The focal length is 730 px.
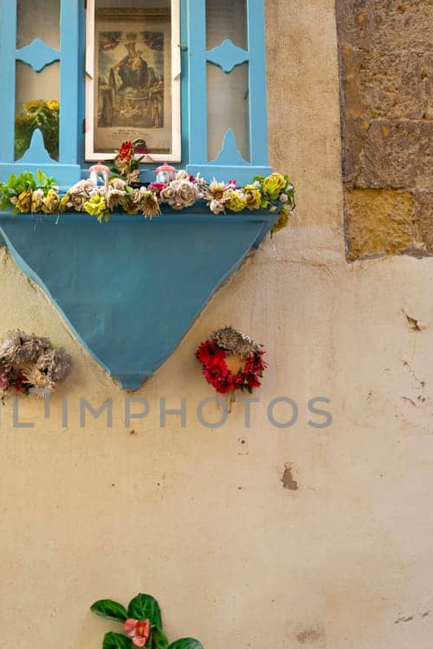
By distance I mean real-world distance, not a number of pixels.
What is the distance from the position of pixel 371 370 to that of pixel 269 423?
1.29ft

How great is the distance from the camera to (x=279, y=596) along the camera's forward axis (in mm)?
2287

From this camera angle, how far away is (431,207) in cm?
265

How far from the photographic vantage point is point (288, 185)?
2.13 m

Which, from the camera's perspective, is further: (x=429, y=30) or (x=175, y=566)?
(x=429, y=30)

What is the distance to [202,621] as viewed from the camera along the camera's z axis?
2224mm

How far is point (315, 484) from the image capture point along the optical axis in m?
2.38

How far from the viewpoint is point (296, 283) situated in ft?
8.17

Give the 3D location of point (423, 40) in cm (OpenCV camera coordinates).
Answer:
(70, -97, 276)

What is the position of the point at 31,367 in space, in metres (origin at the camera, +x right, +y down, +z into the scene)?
(-0.57, 0.14, 2.20)

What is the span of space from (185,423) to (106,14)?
127 cm

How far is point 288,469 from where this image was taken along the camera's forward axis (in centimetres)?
238

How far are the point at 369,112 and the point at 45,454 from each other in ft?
5.26

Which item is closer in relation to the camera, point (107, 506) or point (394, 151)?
point (107, 506)

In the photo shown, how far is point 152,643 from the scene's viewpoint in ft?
6.85

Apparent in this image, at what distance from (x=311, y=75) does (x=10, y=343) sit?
1.37 meters

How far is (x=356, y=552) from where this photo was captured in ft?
7.77

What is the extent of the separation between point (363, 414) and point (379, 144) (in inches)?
36.6

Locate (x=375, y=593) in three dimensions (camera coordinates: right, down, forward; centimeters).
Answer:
(51, 88, 236)

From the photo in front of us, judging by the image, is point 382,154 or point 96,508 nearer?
point 96,508

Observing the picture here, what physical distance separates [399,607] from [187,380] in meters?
1.01
